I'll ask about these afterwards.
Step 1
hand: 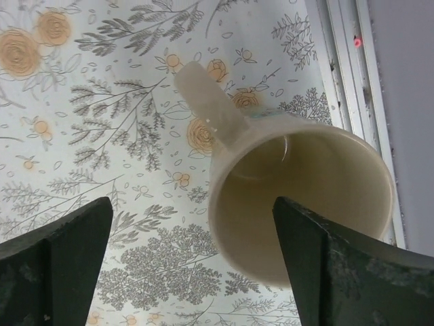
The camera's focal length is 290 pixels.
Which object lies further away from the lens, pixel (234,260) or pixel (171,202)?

pixel (171,202)

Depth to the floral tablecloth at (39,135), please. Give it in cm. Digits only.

26.5

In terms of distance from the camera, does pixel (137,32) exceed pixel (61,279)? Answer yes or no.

Yes

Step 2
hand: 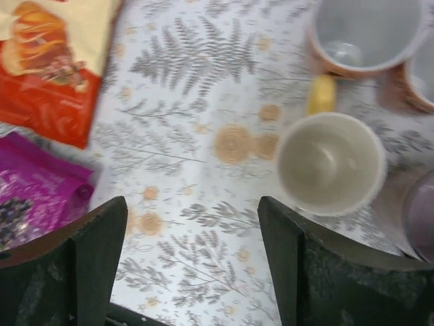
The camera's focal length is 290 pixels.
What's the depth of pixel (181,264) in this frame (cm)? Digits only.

35.4

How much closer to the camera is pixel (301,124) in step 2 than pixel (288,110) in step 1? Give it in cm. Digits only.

3.8

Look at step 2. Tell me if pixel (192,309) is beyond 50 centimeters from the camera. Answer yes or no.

No

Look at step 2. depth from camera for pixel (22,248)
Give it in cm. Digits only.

7.9

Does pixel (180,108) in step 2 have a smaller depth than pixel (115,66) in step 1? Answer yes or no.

No

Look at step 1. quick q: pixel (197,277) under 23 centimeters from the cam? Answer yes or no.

No

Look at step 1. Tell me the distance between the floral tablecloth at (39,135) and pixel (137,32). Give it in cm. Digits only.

13.4

